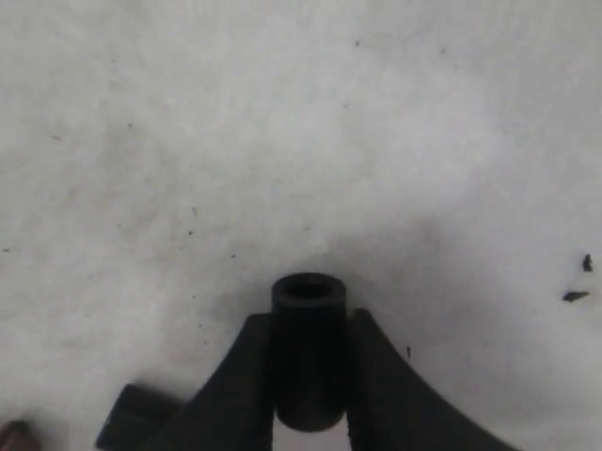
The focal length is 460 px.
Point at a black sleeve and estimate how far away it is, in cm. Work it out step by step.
Position in the image: (309, 361)
Endpoints: (309, 272), (309, 431)
Span in pixels = 431 - 272 = 159 px
Real span ≈ 3.7 cm
Distance = focal length × real span / span in pixels = 460 × 3.7 / 159 = 10.7 cm
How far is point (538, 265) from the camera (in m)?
0.135
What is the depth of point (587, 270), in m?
0.135
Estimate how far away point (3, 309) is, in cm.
13.5
